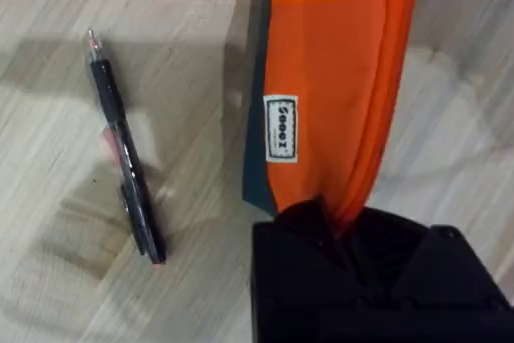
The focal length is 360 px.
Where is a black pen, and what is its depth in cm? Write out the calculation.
Location: (124, 159)
Edges: (89, 42), (156, 264)
Span in the image = √((156 − 89)² + (264 − 42)²) = 232 px
Physical span ≈ 14.0 cm
Distance from the camera = focal length × physical span ÷ span in the image = 360 × 14.0 ÷ 232 = 21.7 cm
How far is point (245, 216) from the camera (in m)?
0.259
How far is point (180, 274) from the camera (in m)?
0.251
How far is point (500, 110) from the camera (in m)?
0.315
